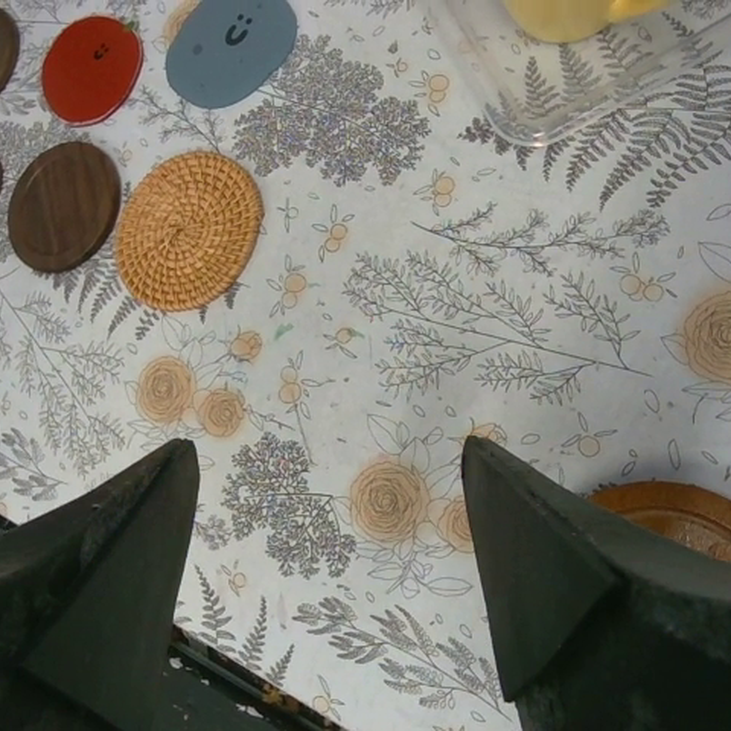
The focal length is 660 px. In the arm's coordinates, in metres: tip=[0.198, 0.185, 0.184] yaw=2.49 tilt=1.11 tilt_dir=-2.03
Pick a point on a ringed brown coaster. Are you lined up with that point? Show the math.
Ringed brown coaster: pixel (194, 212)
Where the gripper would land, going straight down: (471, 481)
Error right in the image ≈ -0.154 m
Error up in the image ≈ 0.161 m
Image right, in the arm's axes = (cos(yaw), sin(yaw)) = (cos(2.49), sin(2.49)) = (-0.795, 0.606)
Image up, in the arm's axes = (-sin(yaw), cos(yaw)) = (-0.606, -0.795)
Move = error right * image right + error up * image up = -0.154 * (-0.795, 0.606) + 0.161 * (-0.606, -0.795) = (0.025, -0.221) m
Goal = tip + move = (0.198, 0.185) + (0.025, -0.221) = (0.223, -0.036) m
Length of the move = sqrt(0.025^2 + (-0.221)^2) = 0.222 m
Lined up (within 0.02 m)? 0.222 >= 0.02, so no
